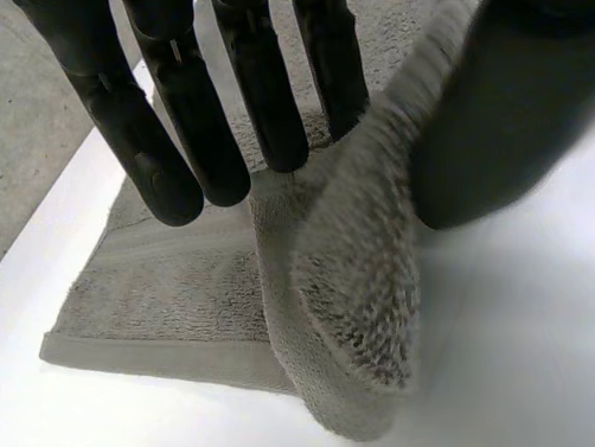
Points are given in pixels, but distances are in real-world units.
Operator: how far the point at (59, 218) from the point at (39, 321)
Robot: 13.6 cm.
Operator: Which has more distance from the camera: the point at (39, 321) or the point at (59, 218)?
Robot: The point at (59, 218).
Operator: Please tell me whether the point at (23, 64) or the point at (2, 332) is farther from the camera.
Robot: The point at (23, 64).
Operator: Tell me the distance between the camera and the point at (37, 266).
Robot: 45.3 cm.
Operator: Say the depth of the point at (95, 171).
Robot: 48.7 cm.
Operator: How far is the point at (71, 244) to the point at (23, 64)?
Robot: 25.5 cm.
